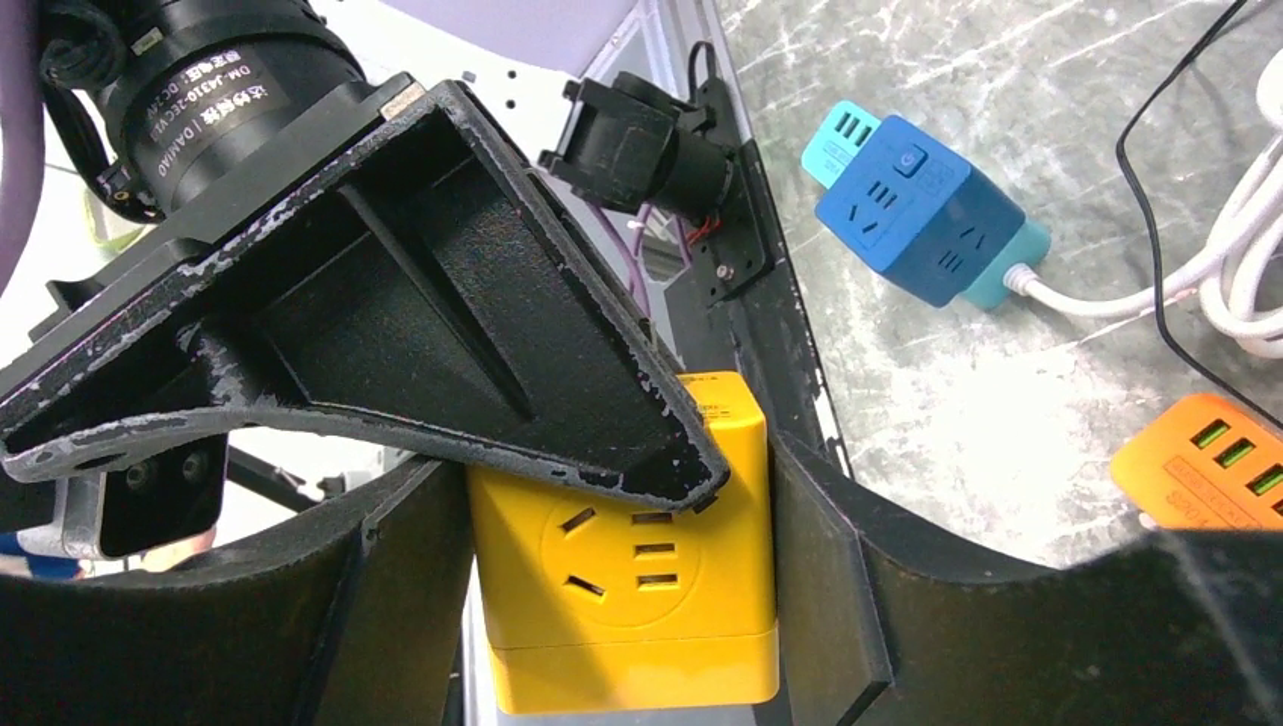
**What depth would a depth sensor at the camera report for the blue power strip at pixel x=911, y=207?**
289 millimetres

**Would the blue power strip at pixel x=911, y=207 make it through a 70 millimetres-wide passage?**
yes

